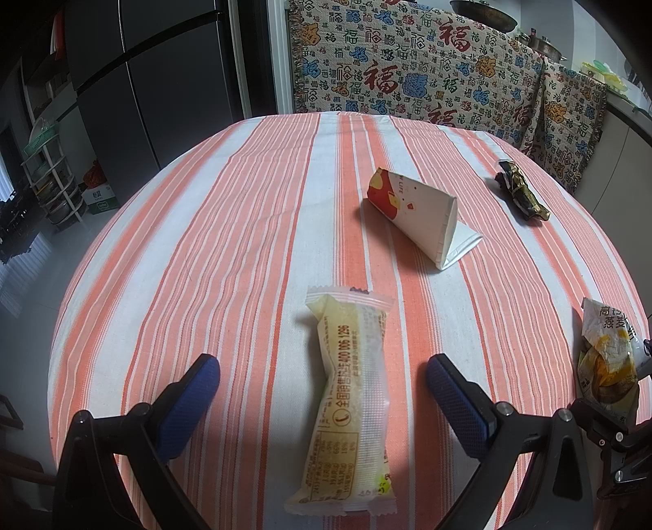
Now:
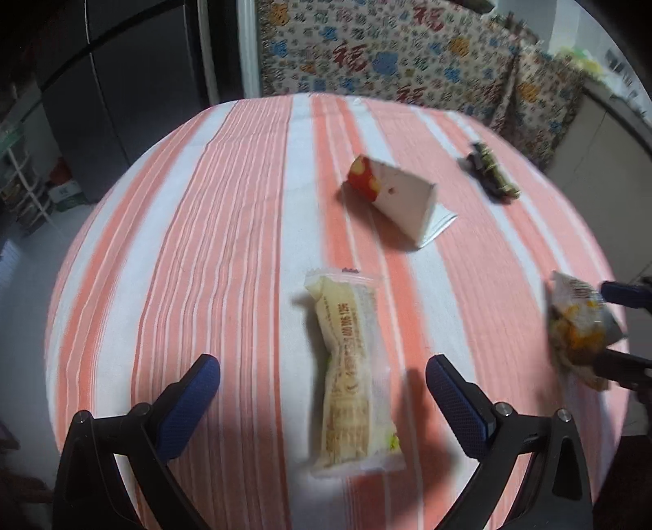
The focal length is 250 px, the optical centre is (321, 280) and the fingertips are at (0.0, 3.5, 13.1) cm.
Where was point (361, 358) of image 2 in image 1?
[356, 387]
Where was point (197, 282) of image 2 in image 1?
[203, 291]
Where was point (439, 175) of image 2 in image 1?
[465, 195]
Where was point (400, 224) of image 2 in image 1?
[420, 243]
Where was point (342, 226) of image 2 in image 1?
[358, 244]
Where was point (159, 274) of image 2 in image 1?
[166, 280]
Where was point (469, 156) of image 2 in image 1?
[498, 175]
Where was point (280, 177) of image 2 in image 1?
[299, 191]
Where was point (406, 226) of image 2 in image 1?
[426, 245]
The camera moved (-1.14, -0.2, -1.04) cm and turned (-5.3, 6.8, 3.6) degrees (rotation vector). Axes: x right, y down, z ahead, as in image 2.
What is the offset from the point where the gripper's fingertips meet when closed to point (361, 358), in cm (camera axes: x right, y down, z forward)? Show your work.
Match in image 1: (356, 387)
Lens distortion: small
With the camera's turn undone = (356, 387) rotated by (5.3, -6.8, -3.6) degrees = (331, 358)
Shift in x = 331 - 361 = -30 px
Pixels from centre = 331 - 321 = 10 px
Depth = (focal length × move right - pixels from centre × move ahead) / shift = (250 × (-1.14) - 10 × (-1.04)) / (-30) = (-285 - (-10.4)) / (-30) = -274.6 / (-30) = 9.2 cm
Right of the camera = (x - centre x) × depth / focal length = (361 - 321) × 9.2 / 250 = 1.5 cm
Down from the camera = (y - centre y) × depth / focal length = (358 - 280) × 9.2 / 250 = 2.9 cm
Offset = (right, down, depth) - fingertips = (1.5, 2.9, 9.2) - (0.0, 3.5, 13.1) = (1.5, -0.6, -3.9) cm
Would closing now pinch that exact spot? maybe
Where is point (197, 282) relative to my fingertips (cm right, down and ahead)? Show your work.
Match in image 1: (203, 291)
Lens distortion: small
With the camera's turn undone = (203, 291) rotated by (5.3, -6.8, -3.6) degrees = (165, 277)
Shift in x = 165 - 197 = -32 px
Pixels from centre = 165 - 321 = -156 px
Depth = (focal length × move right - pixels from centre × move ahead) / shift = (250 × (-1.14) - (-156) × (-1.04)) / (-32) = (-285 - 162.24) / (-32) = -447.24 / (-32) = 14.0 cm
Right of the camera ≈ -7.6 cm
Down from the camera ≈ 0.1 cm
Offset = (right, down, depth) - fingertips = (-7.6, 0.1, 14.0) - (0.0, 3.5, 13.1) = (-7.6, -3.4, 0.9) cm
Would closing now pinch that exact spot? no
